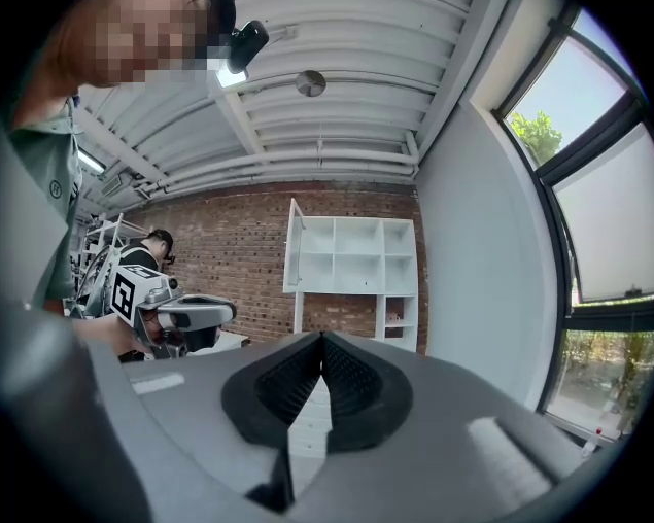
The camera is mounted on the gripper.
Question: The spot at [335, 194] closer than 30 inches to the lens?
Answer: no

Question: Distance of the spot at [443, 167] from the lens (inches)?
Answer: 46.0

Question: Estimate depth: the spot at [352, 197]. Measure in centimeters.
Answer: 171.8

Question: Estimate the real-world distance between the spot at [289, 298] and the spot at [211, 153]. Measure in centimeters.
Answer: 220.4

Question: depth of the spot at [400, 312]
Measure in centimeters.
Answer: 148.6

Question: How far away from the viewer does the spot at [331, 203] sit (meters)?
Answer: 1.714

